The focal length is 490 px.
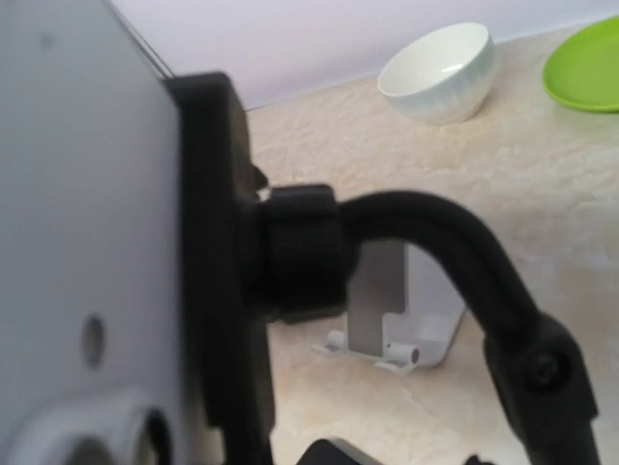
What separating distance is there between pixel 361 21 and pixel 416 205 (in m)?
0.637

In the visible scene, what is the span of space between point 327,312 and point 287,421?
0.275 meters

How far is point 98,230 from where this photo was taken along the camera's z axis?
0.054 metres

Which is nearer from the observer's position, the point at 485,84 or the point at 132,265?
the point at 132,265

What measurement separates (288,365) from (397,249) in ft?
0.497

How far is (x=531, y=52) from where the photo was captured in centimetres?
47.7

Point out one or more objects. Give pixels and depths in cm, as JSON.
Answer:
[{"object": "small silver stand", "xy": [397, 310], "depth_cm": 27.3}, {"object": "clamp plate", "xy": [223, 292], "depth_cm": 7.7}]

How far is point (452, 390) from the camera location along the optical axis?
0.910ft

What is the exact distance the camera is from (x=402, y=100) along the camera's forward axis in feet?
1.421

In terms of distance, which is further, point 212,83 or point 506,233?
point 506,233

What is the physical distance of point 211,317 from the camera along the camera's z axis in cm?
7.6

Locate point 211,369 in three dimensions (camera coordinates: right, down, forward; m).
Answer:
(-0.015, 0.021, 0.075)

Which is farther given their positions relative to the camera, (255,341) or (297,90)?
(297,90)

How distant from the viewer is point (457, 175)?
411 mm

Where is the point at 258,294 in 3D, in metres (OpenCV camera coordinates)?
(-0.008, 0.010, 0.083)

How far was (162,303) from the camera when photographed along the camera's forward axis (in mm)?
68

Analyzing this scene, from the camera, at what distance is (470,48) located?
1.512ft

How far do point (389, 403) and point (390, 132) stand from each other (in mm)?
322
